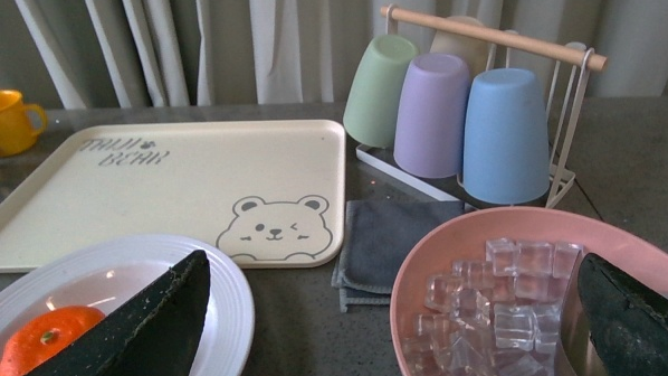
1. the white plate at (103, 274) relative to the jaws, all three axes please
22 centimetres left, then 20 centimetres down, then 20 centimetres forward
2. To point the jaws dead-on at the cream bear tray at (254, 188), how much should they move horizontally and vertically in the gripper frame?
13 centimetres left, then 21 centimetres down
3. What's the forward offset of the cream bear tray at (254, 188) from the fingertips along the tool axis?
35 centimetres
